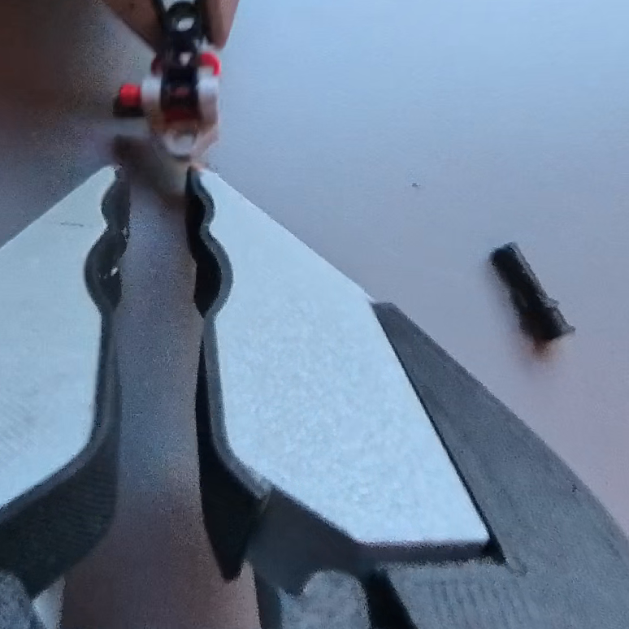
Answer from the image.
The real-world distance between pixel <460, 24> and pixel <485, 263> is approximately 64 mm.
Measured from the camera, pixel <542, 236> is 177 mm away.
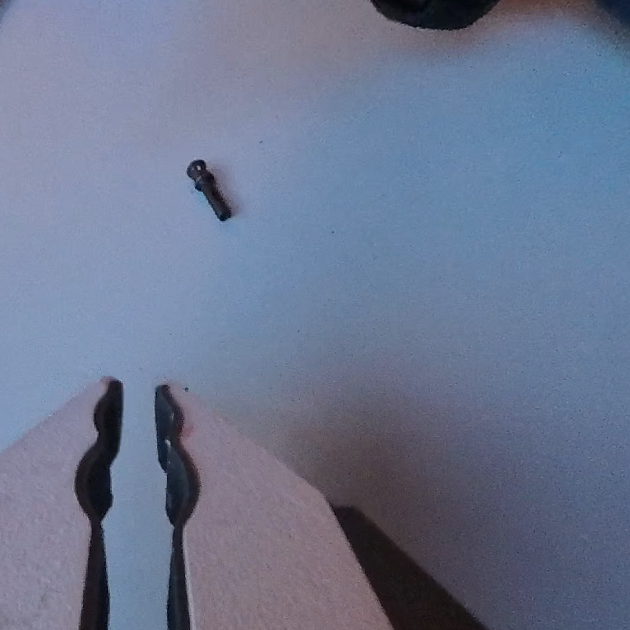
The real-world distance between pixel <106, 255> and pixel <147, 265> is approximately 16 mm.
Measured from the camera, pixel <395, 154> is 252 mm away.
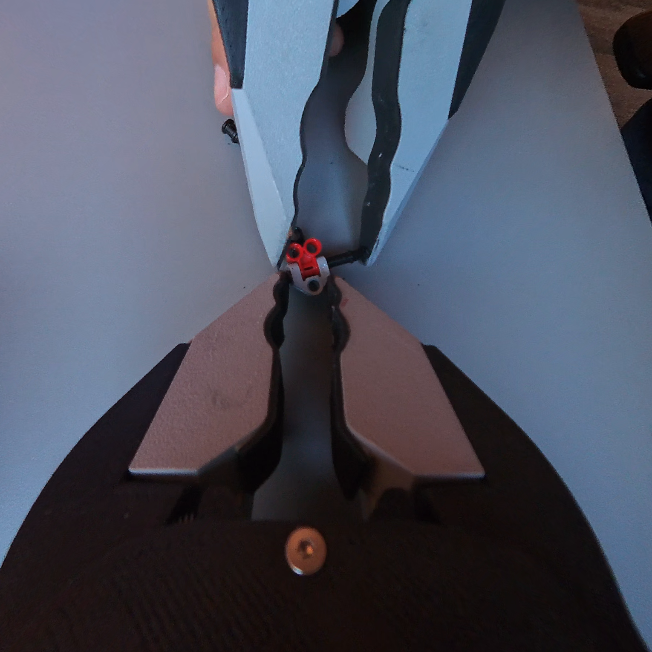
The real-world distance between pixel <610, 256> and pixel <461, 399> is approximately 188 mm.
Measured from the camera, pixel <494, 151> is 200 mm away.
